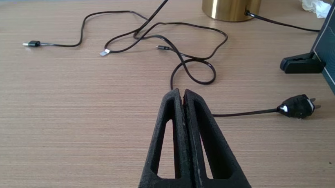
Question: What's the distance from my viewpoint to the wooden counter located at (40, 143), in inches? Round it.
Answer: Roughly 13in.

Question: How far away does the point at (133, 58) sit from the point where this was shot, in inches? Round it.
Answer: About 18in from the camera.

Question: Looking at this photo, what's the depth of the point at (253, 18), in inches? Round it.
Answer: 21in, roughly.

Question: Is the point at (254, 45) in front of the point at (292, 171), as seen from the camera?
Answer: No.

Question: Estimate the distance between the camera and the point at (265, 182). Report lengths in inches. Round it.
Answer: Estimated at 12in.

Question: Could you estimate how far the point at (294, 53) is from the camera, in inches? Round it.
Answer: 18in from the camera.

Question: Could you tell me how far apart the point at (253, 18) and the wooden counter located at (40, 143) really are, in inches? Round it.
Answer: Looks like 18in.

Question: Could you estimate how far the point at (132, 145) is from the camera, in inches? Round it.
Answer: Somewhere near 13in.

